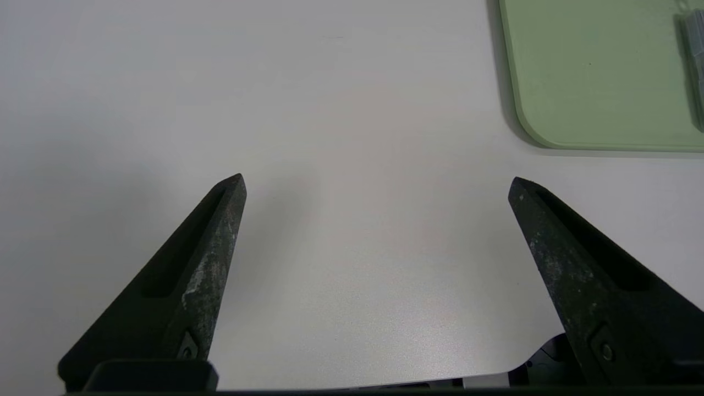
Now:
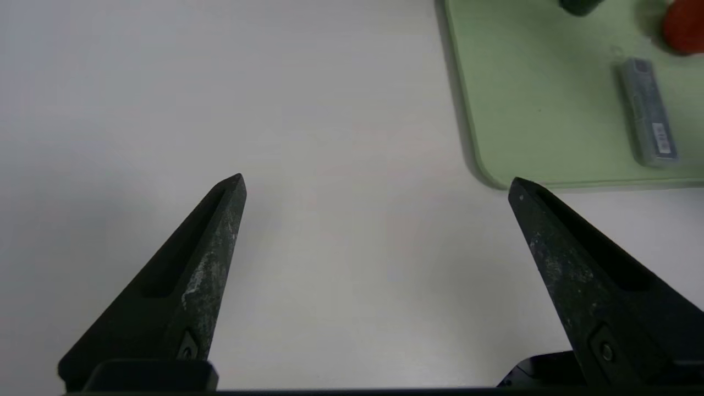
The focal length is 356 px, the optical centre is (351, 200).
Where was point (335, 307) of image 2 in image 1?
[354, 265]
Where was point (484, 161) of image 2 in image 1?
[526, 114]
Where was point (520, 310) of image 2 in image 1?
hidden
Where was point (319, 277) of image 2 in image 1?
[338, 231]
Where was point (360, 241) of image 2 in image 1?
[385, 195]
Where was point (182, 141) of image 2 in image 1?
[190, 73]
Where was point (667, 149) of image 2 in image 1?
out of view
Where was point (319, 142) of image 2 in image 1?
[343, 84]
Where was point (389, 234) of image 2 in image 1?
[417, 188]
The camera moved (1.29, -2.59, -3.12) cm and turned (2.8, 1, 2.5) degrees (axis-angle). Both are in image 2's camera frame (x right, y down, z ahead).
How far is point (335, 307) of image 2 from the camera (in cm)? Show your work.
Match in image 1: (354, 265)
Lens distortion: small
With the camera's turn undone = (354, 265) rotated by (-2.8, -1, -2.5) degrees = (351, 283)
Shift in y = 283 − 307 = -24 px
Pixels from centre = 283 − 200 = 83 px
Depth = (focal length × move down − pixels from centre × move ahead) ÷ shift = (356 × (-2.59) − 83 × (-3.12)) ÷ (-24) = (-922.04 − (-258.96)) ÷ (-24) = -663.08 ÷ (-24) = 27.6 cm
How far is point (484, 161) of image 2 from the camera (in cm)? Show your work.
Match in image 1: (526, 114)
Lens distortion: small
With the camera's turn undone = (526, 114) rotated by (-2.8, -1, -2.5) degrees = (513, 126)
Shift in y = 126 − 161 = -35 px
Pixels from centre = 126 − 200 = -74 px
Depth = (focal length × move down − pixels from centre × move ahead) ÷ shift = (356 × (-2.59) − (-74) × (-3.12)) ÷ (-35) = (-922.04 − 230.88) ÷ (-35) = -1152.92 ÷ (-35) = 32.9 cm
